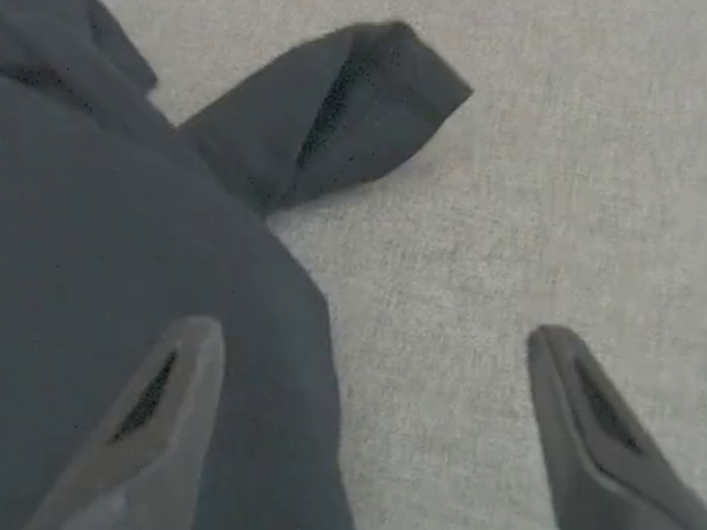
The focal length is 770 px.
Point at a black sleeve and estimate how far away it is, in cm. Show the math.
Pixel: (320, 123)
Opposite edges: (285, 54), (374, 178)
Span in the image = √((374 − 285)² + (178 − 54)²) = 153 px
Physical span ≈ 3.8 cm
Distance = focal length × physical span ÷ span in the image = 770 × 3.8 ÷ 153 = 19.1 cm
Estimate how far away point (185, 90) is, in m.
0.235
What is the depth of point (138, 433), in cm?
8.5
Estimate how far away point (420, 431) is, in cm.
17.1
